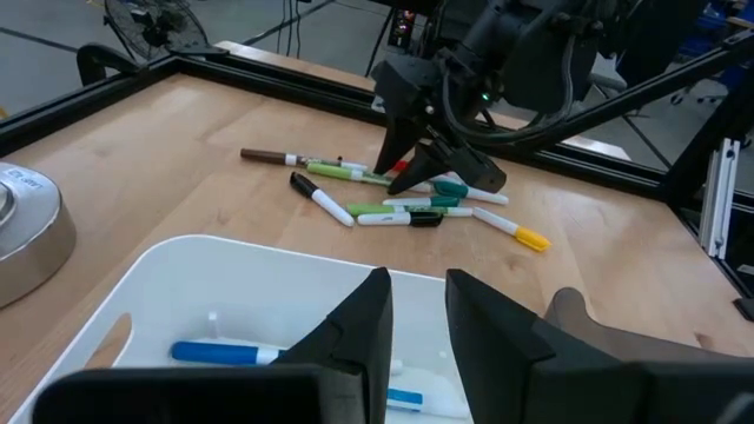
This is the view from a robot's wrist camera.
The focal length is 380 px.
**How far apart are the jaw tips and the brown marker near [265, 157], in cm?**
About 33.1 centimetres

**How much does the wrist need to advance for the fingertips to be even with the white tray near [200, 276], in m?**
About 0.085 metres

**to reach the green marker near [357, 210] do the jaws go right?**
No

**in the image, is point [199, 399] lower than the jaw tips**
Yes

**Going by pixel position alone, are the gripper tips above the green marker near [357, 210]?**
No

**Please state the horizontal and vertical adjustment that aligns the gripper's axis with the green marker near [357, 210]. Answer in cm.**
3.3 centimetres to the left, then 6.5 centimetres down

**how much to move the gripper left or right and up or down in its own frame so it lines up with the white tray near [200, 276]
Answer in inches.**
4.2 inches to the left, then 1.8 inches down

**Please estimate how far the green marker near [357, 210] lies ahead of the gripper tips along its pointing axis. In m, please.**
About 0.250 metres

